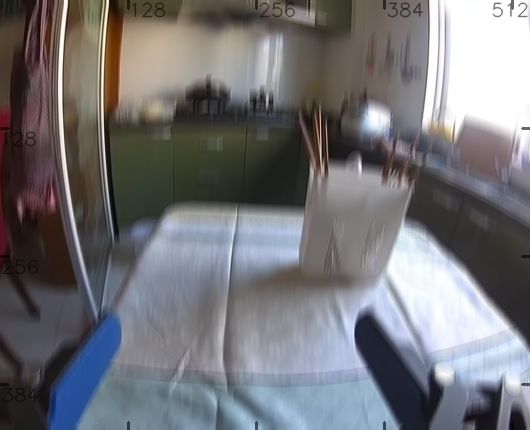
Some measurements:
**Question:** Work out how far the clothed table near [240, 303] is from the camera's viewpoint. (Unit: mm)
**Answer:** 342

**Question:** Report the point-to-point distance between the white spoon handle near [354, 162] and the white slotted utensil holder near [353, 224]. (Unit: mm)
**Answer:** 95

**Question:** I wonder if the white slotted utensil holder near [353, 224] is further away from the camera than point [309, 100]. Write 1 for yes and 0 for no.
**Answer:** 0

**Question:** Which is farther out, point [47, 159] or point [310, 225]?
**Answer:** point [47, 159]

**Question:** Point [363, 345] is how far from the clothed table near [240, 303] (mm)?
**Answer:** 257

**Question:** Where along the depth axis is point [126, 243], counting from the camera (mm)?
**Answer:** 1727

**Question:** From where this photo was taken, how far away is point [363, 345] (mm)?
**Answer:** 102

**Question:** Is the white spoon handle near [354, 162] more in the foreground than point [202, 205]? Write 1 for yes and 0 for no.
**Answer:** 1

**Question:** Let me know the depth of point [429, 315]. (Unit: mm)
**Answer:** 343

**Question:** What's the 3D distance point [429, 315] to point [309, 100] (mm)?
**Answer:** 2345

